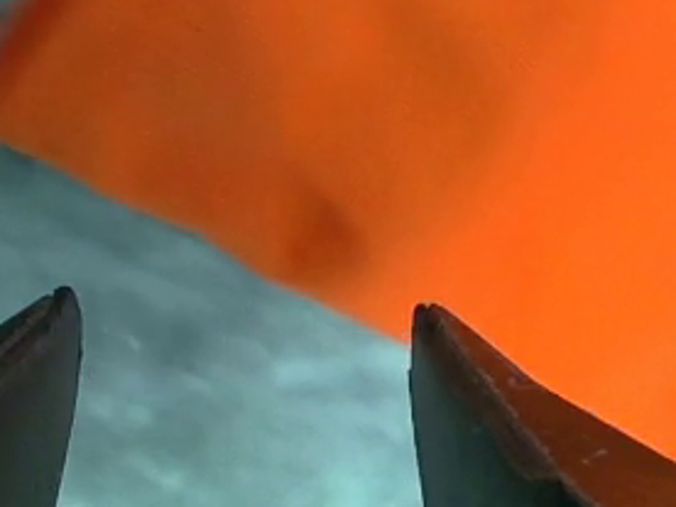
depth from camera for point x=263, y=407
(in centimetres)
22.1 centimetres
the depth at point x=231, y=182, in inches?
6.6 inches
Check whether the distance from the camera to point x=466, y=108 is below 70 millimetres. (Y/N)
N
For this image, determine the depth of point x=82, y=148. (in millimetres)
151 millimetres
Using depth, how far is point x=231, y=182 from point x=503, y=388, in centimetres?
7.5 centimetres
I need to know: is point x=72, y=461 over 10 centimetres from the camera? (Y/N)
Y
